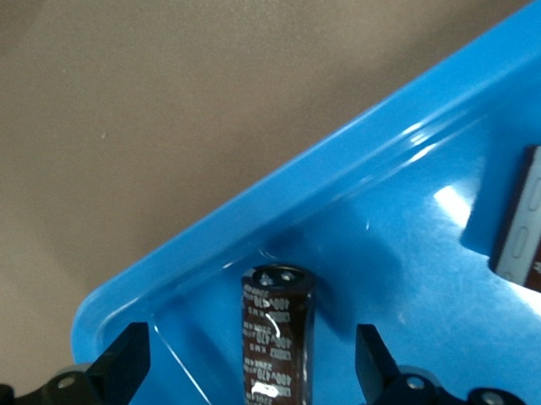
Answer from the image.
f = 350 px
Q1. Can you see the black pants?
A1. No.

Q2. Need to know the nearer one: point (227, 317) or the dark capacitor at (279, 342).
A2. The dark capacitor at (279, 342).

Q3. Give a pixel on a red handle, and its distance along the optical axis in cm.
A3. I can't answer that: there isn't a red handle in the photo.

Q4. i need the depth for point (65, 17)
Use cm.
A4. Around 15.1 centimetres.

